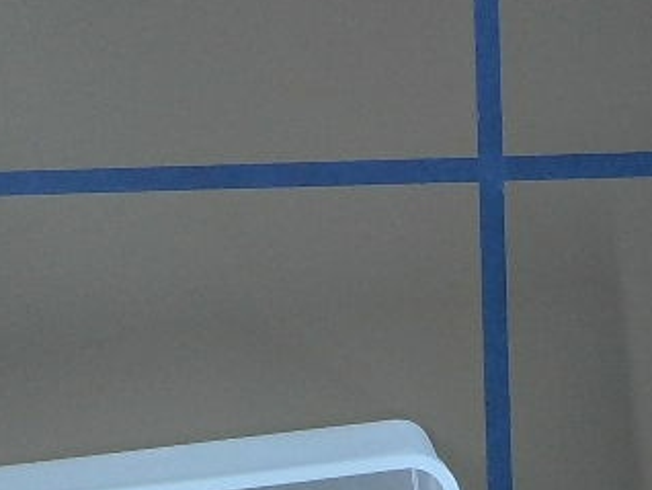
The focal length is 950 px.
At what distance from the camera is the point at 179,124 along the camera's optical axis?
386mm

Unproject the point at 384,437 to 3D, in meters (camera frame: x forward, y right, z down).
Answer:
(0.358, 0.022, 0.072)

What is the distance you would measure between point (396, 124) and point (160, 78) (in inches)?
3.81

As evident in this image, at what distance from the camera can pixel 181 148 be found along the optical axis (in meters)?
0.386

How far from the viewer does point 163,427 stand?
0.389 meters

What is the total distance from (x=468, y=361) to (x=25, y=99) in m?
0.207

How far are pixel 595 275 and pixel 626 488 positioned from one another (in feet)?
0.279

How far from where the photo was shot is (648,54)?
36.9 cm

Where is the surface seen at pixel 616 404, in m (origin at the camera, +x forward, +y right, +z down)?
(0.373, 0.115, 0.063)

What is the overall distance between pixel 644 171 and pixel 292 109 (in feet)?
0.466

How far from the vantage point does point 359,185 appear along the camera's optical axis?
380 mm

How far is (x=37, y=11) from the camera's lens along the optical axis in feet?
1.279

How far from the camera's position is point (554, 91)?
0.373 metres

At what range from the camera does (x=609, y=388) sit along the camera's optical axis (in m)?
0.373

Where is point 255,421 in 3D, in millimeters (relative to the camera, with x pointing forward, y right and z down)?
(386, -28, 71)

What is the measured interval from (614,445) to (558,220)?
0.301ft

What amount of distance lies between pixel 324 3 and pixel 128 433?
0.624ft

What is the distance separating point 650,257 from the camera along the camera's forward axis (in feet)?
1.216
